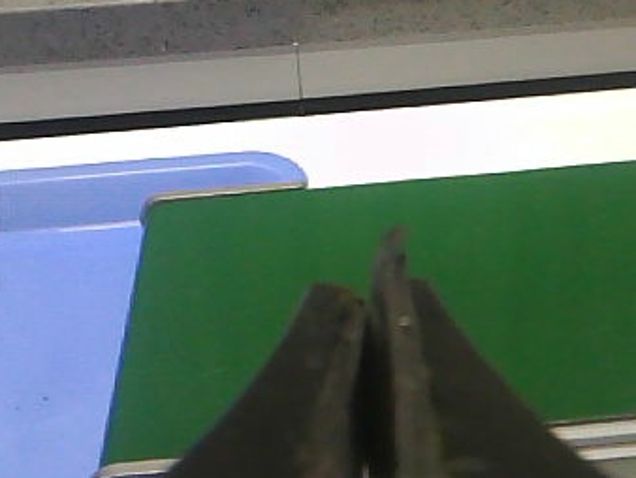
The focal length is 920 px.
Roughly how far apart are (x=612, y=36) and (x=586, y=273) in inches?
10.54

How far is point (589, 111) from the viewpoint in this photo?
605 millimetres

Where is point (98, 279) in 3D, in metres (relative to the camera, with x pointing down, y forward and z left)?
(0.021, 0.512, 0.118)

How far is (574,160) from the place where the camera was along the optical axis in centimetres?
56.5

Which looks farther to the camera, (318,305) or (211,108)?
(211,108)

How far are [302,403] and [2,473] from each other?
369mm

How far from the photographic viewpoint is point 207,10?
573 mm

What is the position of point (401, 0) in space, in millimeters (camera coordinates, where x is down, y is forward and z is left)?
(-151, 571, -53)

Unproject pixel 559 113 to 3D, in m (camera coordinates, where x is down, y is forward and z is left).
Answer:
(-0.083, 0.606, -0.162)

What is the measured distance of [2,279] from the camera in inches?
20.46

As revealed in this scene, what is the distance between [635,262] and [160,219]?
21.6 centimetres

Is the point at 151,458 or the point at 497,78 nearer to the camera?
the point at 151,458

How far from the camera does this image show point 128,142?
0.616 meters

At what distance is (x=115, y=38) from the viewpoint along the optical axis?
0.583 meters

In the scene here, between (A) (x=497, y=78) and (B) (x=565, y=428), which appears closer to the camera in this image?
(B) (x=565, y=428)

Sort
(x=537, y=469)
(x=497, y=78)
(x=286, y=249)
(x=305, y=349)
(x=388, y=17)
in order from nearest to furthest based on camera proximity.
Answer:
(x=537, y=469) → (x=305, y=349) → (x=286, y=249) → (x=388, y=17) → (x=497, y=78)

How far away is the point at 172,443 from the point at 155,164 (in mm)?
232

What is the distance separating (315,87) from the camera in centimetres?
62.0

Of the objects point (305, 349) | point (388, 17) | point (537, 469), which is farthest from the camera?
point (388, 17)

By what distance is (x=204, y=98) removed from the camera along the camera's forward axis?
0.623 metres

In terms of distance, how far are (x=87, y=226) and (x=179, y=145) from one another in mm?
93

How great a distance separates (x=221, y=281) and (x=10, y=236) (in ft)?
0.640

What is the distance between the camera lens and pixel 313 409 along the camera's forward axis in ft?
0.287
